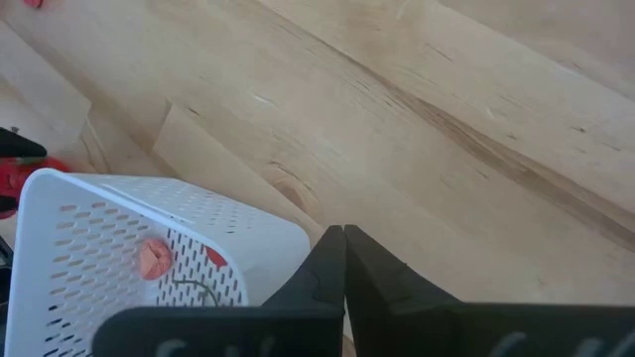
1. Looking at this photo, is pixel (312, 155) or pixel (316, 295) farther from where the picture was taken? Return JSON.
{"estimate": "pixel (312, 155)"}
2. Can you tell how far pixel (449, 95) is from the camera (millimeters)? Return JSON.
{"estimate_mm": 169}
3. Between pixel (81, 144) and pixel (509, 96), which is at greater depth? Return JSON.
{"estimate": "pixel (81, 144)"}
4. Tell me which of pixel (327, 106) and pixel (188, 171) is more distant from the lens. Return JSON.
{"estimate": "pixel (188, 171)"}
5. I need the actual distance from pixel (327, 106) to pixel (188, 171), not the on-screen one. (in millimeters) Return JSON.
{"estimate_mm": 117}
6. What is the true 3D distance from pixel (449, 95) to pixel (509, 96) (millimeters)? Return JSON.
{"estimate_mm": 28}
